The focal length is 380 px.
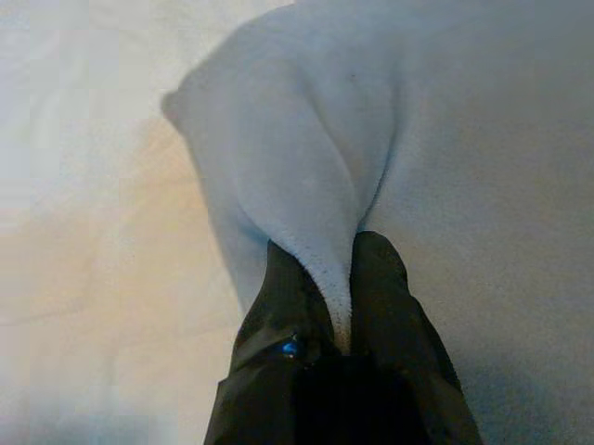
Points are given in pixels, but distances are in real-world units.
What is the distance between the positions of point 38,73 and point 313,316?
41.2 centimetres

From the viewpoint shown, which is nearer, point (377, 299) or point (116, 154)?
point (377, 299)

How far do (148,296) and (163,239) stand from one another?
41 millimetres

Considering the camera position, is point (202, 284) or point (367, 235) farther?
point (202, 284)

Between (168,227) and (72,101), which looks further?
(72,101)

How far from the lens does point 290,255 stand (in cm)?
7.5

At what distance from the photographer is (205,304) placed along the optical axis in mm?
237

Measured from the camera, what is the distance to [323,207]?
0.086 meters

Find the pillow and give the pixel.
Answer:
[297,139]

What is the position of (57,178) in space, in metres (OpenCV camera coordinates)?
(-0.187, -0.032, 0.293)

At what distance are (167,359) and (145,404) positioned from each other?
26mm

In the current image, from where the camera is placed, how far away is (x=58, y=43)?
0.378m

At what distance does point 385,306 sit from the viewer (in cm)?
6.4

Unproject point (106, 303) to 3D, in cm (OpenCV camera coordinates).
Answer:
(-12.3, 5.5, 24.1)

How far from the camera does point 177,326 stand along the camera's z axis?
0.760ft

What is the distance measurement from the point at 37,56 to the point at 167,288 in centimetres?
29.4

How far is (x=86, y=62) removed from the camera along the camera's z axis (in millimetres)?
362

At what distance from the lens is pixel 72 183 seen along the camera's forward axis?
291 millimetres
